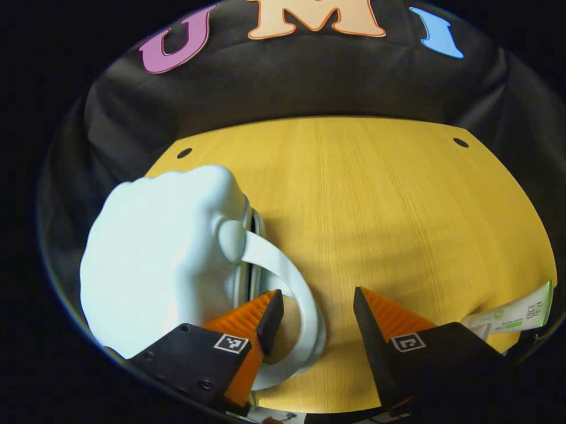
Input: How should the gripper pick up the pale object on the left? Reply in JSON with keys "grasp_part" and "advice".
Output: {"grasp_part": "curved handle", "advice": "Close the fingers around the handle, then lift slowly and keep it steady."}
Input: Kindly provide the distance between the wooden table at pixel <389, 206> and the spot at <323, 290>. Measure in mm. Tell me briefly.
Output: Approximately 182 mm.
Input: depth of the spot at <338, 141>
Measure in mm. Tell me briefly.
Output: Maybe 396 mm.
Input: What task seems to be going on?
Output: Gripping or moving an object by its handle
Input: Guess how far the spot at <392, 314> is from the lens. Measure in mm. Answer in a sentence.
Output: It's about 84 mm away.
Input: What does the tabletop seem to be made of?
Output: Wood or wood-effect board
